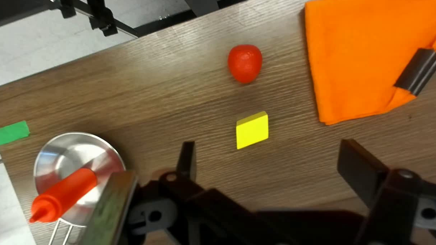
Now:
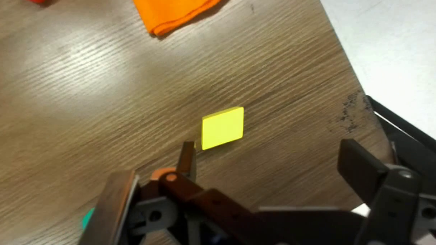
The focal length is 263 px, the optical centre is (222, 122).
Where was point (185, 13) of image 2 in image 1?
[355, 114]
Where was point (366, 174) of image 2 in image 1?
on the gripper
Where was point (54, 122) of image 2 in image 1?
[232, 168]
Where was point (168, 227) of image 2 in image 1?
on the gripper
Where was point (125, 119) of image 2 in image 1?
[283, 178]
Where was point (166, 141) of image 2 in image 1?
[309, 202]
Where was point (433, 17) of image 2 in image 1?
out of view
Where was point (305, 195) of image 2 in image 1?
out of view
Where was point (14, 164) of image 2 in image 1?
hidden
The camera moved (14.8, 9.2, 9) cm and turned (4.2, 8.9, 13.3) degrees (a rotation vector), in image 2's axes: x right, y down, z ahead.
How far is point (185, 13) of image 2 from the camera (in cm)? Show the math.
Same point in image 1: (355, 114)
Lens distortion: small
Corrected for the turn = (355, 114) rotated by (-4.2, -8.9, -13.3) degrees = (304, 109)
Parallax in x = 304 - 185 = 119 px
Pixels from centre = 304 - 222 = 82 px
Depth = (focal length · move right - pixels from centre · move ahead) / parallax = (263 · 14.8 - 82 · 9) / 119 = (3892.4 - 738) / 119 = 3154.4 / 119 = 26.5 cm
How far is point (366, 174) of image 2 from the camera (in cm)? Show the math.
Same point in image 1: it moves with the camera, so can't triangulate
Estimated depth ≈ 13.2 cm
